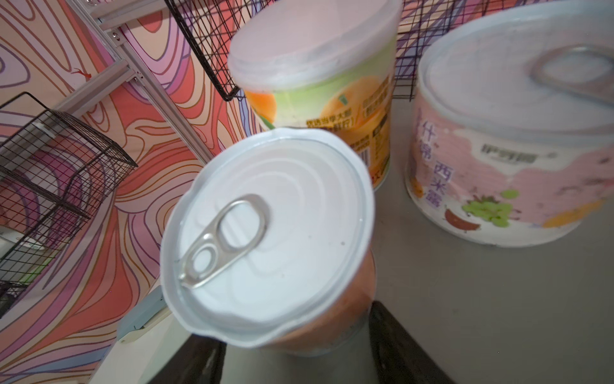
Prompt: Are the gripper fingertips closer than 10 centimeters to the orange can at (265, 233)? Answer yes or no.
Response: Yes.

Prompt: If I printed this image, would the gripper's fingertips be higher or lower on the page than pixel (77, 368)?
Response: Higher.

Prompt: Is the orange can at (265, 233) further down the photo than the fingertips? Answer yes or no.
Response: No.

